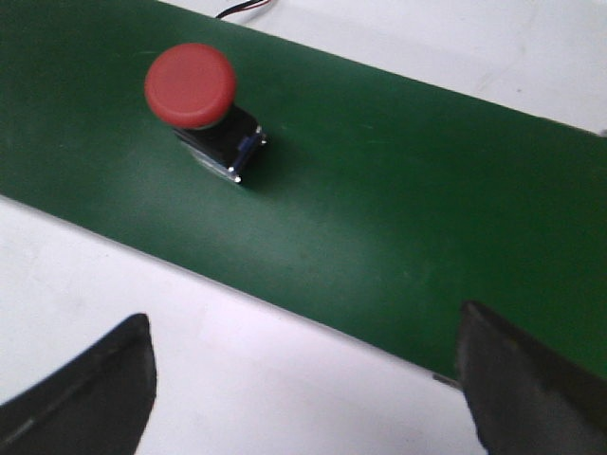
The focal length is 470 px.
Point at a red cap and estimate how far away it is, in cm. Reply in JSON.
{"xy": [191, 80], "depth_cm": 18.9}
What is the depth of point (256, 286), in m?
0.25
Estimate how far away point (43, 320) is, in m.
0.32
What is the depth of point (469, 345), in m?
0.11
